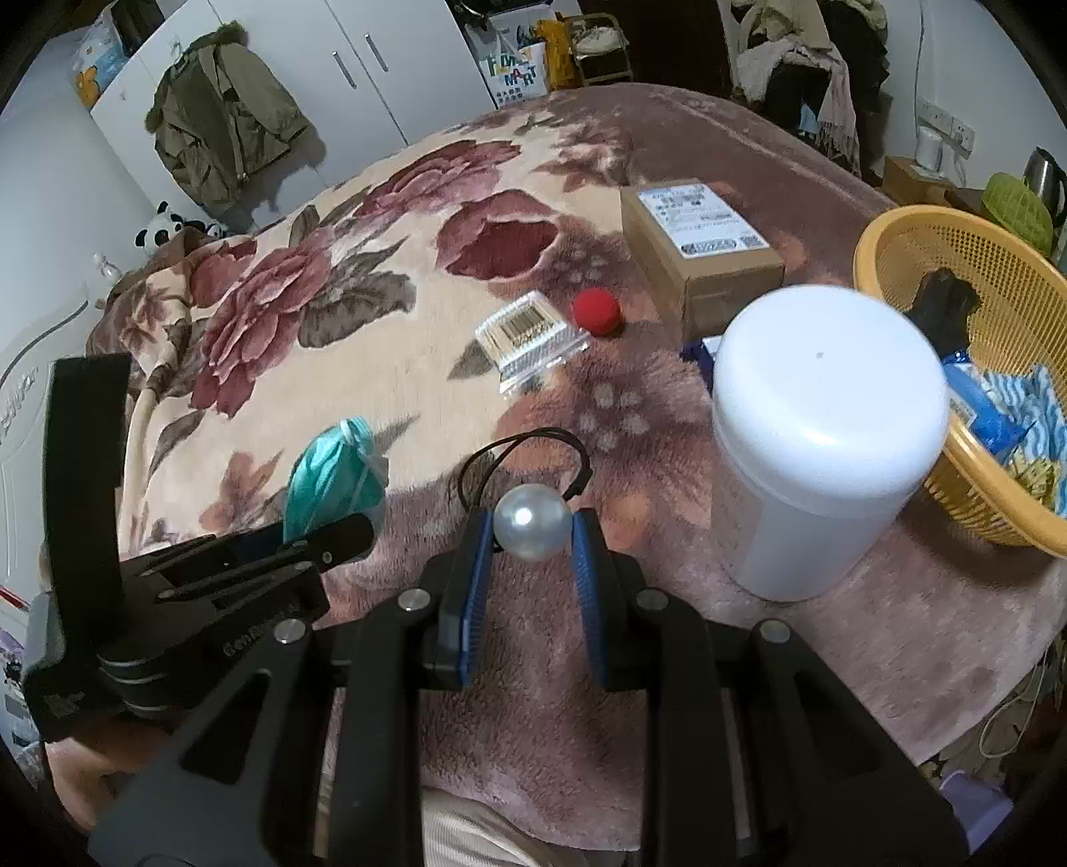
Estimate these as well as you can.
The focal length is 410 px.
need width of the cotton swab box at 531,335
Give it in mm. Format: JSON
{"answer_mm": 70}
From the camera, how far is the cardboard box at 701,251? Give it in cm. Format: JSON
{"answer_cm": 26.5}
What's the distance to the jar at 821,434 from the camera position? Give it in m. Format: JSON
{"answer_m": 0.102}
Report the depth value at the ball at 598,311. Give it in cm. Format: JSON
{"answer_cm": 31.7}
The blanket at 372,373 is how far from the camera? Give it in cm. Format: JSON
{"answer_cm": 41.6}
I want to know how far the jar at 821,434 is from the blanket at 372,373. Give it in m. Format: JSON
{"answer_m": 0.409}
